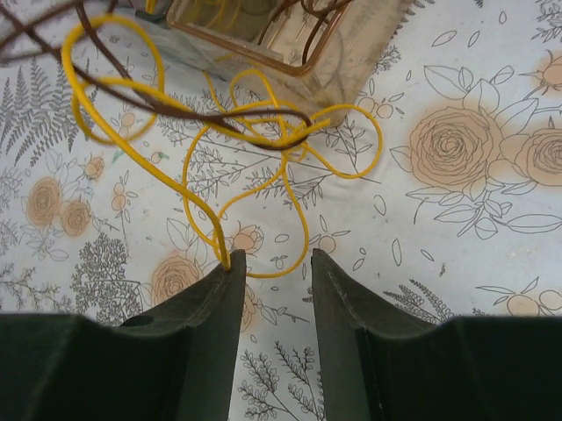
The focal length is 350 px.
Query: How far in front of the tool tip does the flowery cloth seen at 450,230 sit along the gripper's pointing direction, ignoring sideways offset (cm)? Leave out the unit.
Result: 1.6
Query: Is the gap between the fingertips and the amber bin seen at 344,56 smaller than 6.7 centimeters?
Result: No.
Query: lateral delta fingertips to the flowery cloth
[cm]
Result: right 8.0
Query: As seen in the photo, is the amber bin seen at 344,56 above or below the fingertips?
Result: Above.
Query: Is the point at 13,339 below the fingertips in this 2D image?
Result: Yes.
